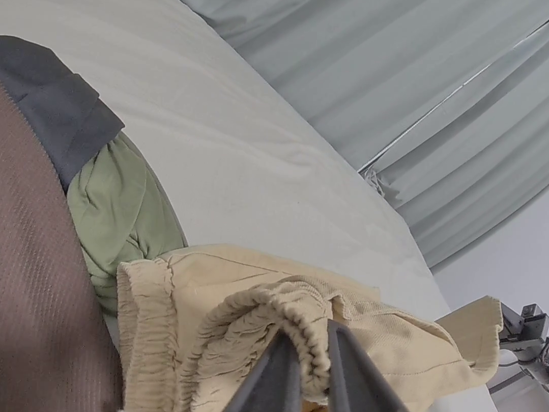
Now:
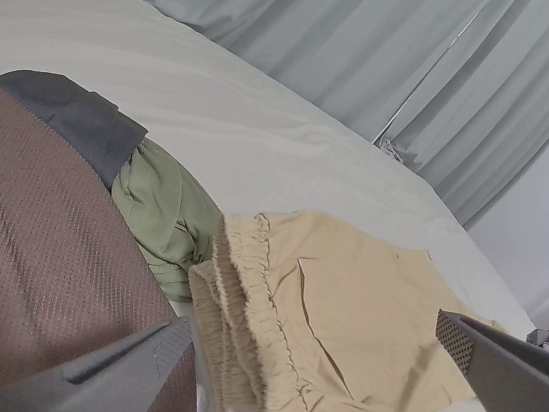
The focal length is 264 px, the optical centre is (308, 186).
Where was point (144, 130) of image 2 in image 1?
[121, 124]
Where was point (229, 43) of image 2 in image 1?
[238, 43]
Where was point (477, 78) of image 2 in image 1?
[473, 129]
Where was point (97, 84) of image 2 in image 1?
[89, 62]
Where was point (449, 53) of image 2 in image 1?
[451, 99]
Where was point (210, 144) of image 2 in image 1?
[189, 149]
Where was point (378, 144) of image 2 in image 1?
[363, 174]
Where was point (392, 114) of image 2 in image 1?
[383, 147]
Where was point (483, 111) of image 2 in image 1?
[472, 161]
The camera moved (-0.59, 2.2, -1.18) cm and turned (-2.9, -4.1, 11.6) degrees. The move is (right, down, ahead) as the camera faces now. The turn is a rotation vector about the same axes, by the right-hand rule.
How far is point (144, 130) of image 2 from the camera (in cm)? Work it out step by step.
In image 1: (121, 124)
Lens distortion: too large to triangulate
Estimated depth ≈ 23.3 cm
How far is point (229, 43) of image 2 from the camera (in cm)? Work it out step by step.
In image 1: (238, 43)
Lens distortion: too large to triangulate
Estimated depth ≈ 95.3 cm
